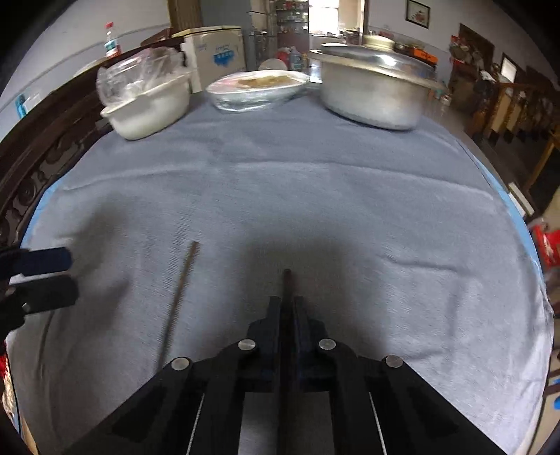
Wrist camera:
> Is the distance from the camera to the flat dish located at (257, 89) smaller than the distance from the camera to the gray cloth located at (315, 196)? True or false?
false
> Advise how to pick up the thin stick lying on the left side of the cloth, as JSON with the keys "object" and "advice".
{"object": "thin stick on the left", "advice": "Close the fingers across its narrow width near the middle, and grip lightly so the cloth is not pinched."}
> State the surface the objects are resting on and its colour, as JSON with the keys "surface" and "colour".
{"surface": "cloth-covered table", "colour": "grey"}
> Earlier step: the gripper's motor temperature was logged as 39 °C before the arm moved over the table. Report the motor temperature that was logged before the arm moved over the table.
The logged motor temperature was 39 °C.
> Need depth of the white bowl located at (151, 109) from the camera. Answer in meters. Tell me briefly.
The white bowl located at (151, 109) sits 0.234 metres from the camera.
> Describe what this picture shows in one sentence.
A dark gripper reaches over a table covered in grey cloth, with two thin sticks lying on it and a lidded metal pot, a plastic-covered dish and other containers at the far end.
